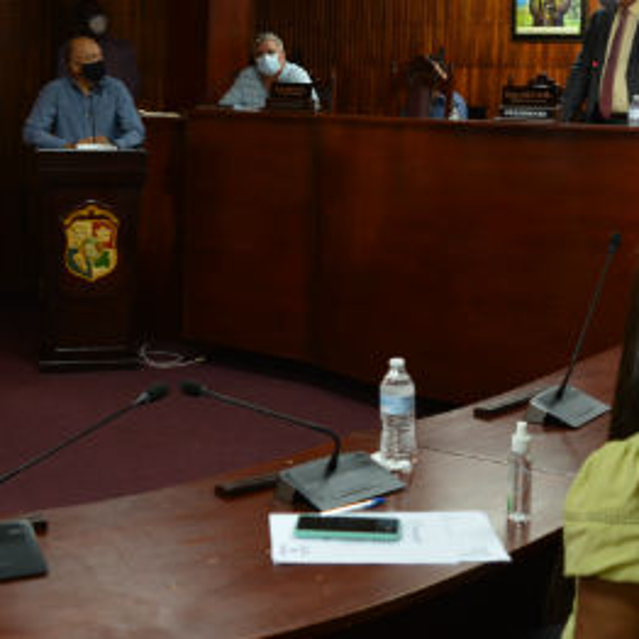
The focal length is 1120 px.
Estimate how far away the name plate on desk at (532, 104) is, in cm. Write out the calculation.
Edge pixels: (500, 102), (559, 103)
Real size across the view ~ 26.9 cm
Size in pixels = sqrt((559 - 500)**2 + (103 - 102)**2) = 59 px
Depth = focal length * real size / size in pixels = 1120 * 26.9 / 59 = 510.6 cm
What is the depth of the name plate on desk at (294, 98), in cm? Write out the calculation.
Edge pixels: (266, 97), (317, 100)
Real size across the view ~ 28.1 cm
Size in pixels = sqrt((317 - 266)**2 + (100 - 97)**2) = 51 px
Depth = focal length * real size / size in pixels = 1120 * 28.1 / 51 = 617.1 cm
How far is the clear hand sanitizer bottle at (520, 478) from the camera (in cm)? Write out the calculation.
Edge pixels: (521, 420), (518, 523)
Real size across the view ~ 19.3 cm
Size in pixels = sqrt((521 - 518)**2 + (523 - 420)**2) = 103 px
Depth = focal length * real size / size in pixels = 1120 * 19.3 / 103 = 209.9 cm
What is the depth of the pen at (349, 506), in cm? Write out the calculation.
Edge pixels: (319, 512), (387, 497)
Real size across the view ~ 13.2 cm
Size in pixels = sqrt((387 - 319)**2 + (512 - 497)**2) = 70 px
Depth = focal length * real size / size in pixels = 1120 * 13.2 / 70 = 211.2 cm
